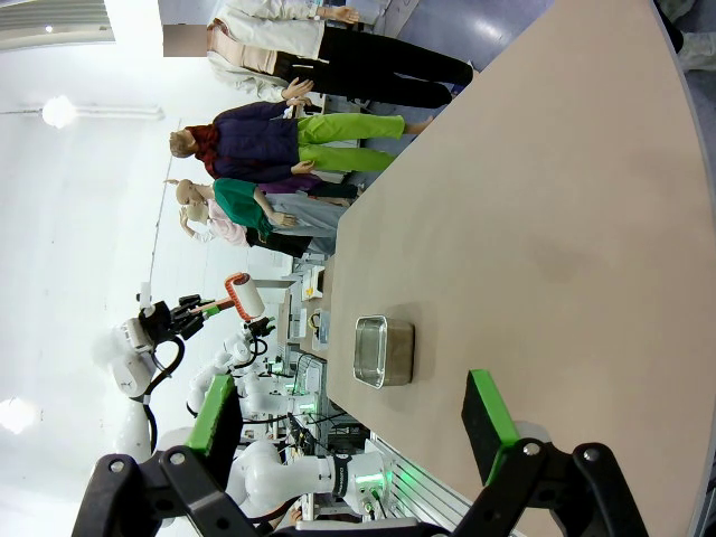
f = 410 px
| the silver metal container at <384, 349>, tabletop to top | 5.8 cm. |
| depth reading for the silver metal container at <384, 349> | 68.3 cm. |
